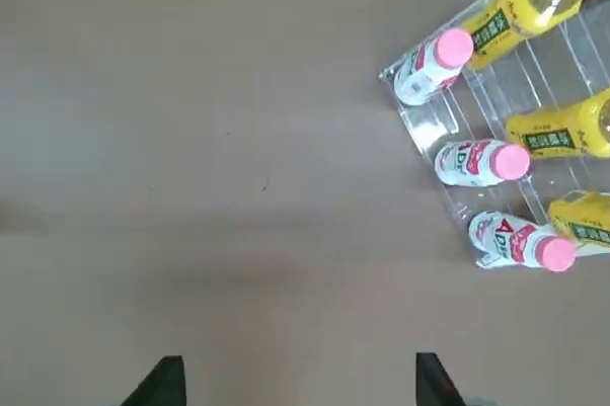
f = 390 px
Q: what sideways move puts the gripper in line with the pink cap at [453, 50]?
A: Right: 14.3 centimeters
Q: How far to go forward till I'm level with the pink cap at [453, 50]?
A: 28.6 centimeters
